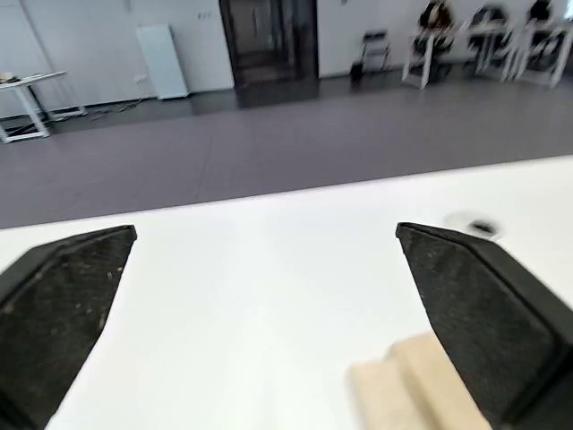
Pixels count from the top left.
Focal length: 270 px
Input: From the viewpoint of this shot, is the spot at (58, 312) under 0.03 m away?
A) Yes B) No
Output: B) No
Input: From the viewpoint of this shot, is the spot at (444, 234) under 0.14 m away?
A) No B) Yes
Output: B) Yes
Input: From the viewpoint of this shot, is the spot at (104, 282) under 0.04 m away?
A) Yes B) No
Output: B) No
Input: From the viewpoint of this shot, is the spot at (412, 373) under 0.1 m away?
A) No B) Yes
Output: A) No
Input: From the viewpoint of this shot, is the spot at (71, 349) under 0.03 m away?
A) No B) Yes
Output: A) No
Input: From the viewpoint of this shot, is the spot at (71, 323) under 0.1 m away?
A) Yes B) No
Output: A) Yes
